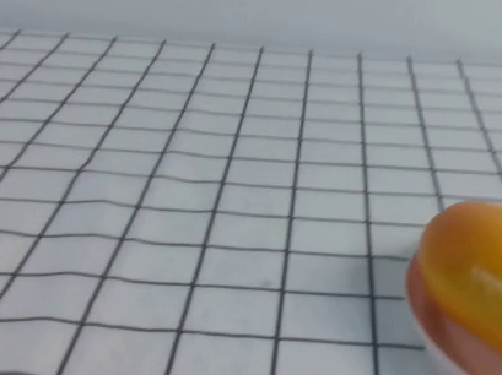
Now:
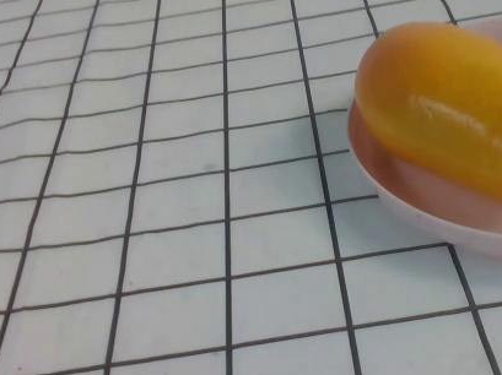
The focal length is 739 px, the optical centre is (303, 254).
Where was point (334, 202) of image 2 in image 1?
[381, 345]
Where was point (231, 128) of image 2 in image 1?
[291, 251]
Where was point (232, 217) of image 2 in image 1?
[281, 337]
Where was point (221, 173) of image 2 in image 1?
[277, 292]
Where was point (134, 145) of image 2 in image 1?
[198, 246]
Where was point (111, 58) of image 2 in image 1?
[189, 161]
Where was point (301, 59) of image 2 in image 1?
[365, 203]
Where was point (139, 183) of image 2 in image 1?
[198, 283]
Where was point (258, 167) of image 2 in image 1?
[312, 294]
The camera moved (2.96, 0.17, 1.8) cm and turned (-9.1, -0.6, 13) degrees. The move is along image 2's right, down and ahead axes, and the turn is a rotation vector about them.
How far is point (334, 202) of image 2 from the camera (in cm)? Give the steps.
Same point in image 1: (381, 345)
Lens distortion: small
With the camera's turn undone = (381, 345) rotated by (9.1, 0.6, -13) degrees = (394, 208)
Shift in x = 394 - 334 = 60 px
Pixels from centre = 394 - 303 = 91 px
Depth = (focal length * move right - pixels from centre * move ahead) / shift = (739 * 2.96 - 91 * 1.8) / 60 = (2187.44 - 163.8) / 60 = 2023.64 / 60 = 33.7 cm
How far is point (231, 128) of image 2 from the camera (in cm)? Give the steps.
Same point in image 1: (291, 251)
Lens distortion: small
With the camera's turn undone = (291, 251) rotated by (9.1, 0.6, -13) degrees = (285, 136)
Shift in x = 285 - 231 = 54 px
Pixels from centre = 285 - 303 = -18 px
Depth = (focal length * move right - pixels from centre * move ahead) / shift = (739 * 2.96 - (-18) * 1.8) / 54 = (2187.44 - (-32.4)) / 54 = 2219.84 / 54 = 41.1 cm
